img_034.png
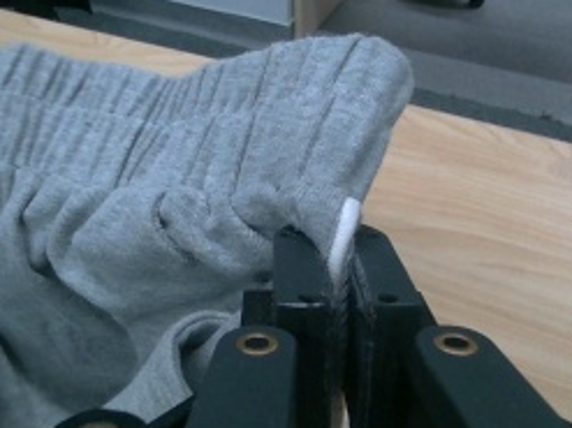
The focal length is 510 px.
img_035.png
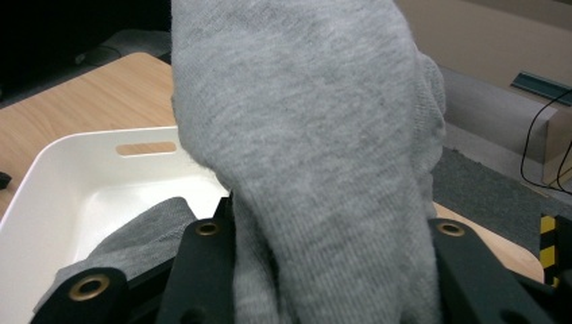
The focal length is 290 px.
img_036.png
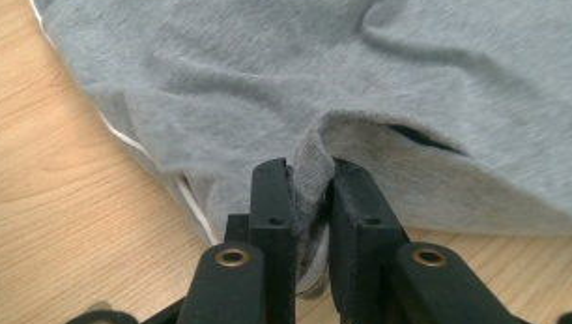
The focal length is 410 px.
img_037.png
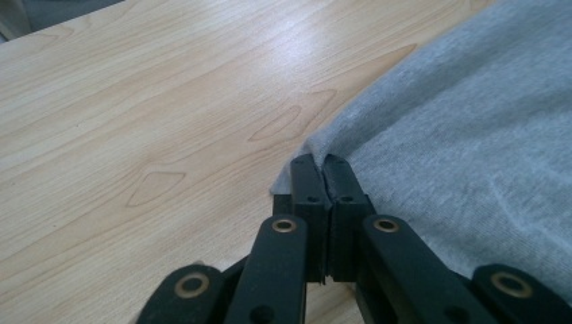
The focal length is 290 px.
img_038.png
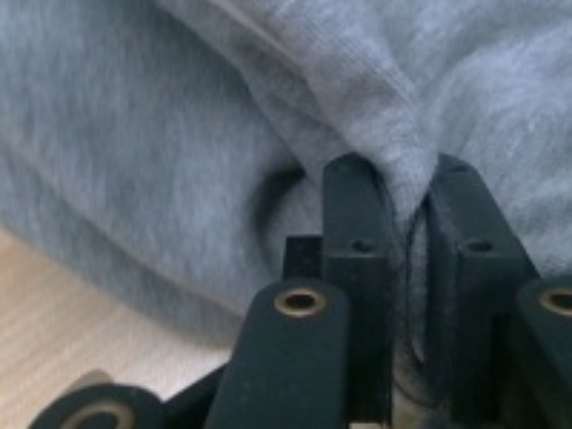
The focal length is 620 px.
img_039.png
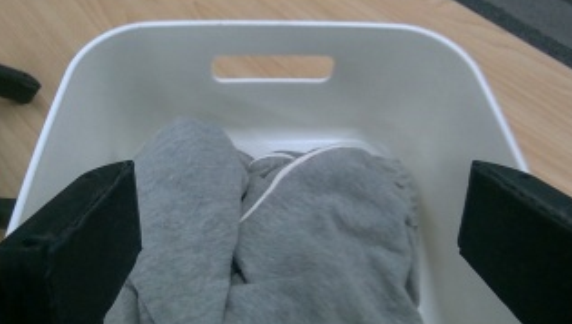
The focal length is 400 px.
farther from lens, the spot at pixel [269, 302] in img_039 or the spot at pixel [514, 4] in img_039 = The spot at pixel [514, 4] in img_039
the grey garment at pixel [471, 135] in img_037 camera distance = 148 mm
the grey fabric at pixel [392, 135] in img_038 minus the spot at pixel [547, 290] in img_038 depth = 21 mm
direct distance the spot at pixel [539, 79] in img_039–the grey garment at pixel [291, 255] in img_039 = 281 mm
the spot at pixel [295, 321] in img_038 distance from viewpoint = 68 mm
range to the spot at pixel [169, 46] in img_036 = 201 mm
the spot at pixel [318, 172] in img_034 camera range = 119 mm
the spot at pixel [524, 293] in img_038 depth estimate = 70 mm
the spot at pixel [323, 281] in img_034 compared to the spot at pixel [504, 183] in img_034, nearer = The spot at pixel [323, 281] in img_034
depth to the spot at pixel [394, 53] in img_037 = 194 mm
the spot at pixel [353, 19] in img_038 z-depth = 90 mm
